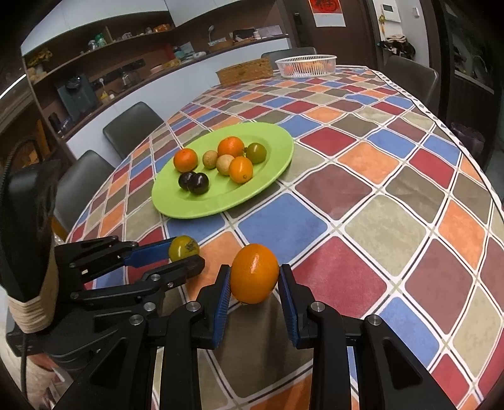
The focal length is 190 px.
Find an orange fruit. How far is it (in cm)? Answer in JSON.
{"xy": [254, 273], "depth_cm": 10.8}
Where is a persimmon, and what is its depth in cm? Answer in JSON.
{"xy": [183, 248], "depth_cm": 15.2}
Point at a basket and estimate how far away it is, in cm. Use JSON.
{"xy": [306, 65], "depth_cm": 53.3}
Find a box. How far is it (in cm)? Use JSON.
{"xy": [245, 75], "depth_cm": 72.5}
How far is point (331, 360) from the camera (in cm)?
4.8
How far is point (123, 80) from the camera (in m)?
1.053
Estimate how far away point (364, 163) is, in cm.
21.2
